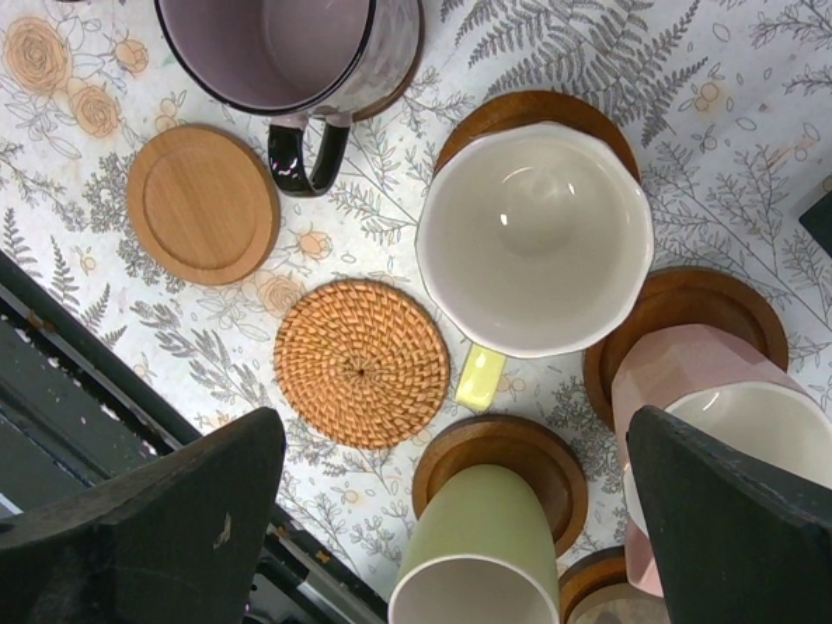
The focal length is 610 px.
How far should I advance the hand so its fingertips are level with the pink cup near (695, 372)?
62 millimeters
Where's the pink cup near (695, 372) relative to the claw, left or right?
right
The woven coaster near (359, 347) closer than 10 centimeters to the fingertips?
no
